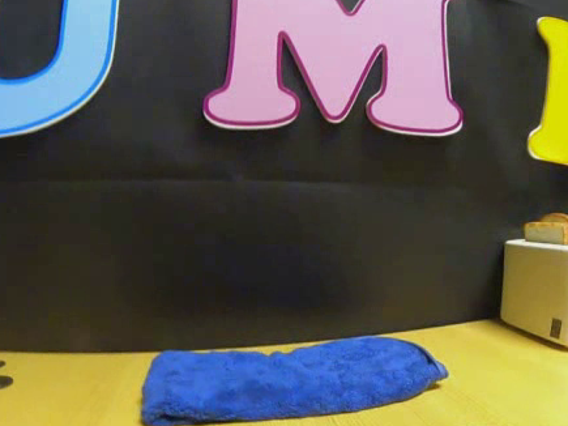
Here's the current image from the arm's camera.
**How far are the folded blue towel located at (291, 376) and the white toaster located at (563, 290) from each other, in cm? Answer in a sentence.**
The distance separating the folded blue towel located at (291, 376) and the white toaster located at (563, 290) is roughly 40.1 cm.

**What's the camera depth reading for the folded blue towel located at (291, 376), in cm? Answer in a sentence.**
The distance from the camera to the folded blue towel located at (291, 376) is 40.6 cm.

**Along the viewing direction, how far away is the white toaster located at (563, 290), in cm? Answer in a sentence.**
From where the picture was taken, the white toaster located at (563, 290) is about 48.3 cm away.

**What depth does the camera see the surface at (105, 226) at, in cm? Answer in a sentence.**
Looking through the camera, the surface at (105, 226) is about 48.9 cm away.

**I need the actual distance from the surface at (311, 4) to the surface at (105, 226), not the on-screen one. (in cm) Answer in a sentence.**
The real-world distance between the surface at (311, 4) and the surface at (105, 226) is approximately 42.6 cm.

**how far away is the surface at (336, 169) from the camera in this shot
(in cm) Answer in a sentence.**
The surface at (336, 169) is at a depth of 53.6 cm.

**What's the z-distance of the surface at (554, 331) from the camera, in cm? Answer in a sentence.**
The camera's distance to the surface at (554, 331) comes out to 49.7 cm.

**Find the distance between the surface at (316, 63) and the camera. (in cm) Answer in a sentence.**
The surface at (316, 63) has a depth from the camera of 51.0 cm.

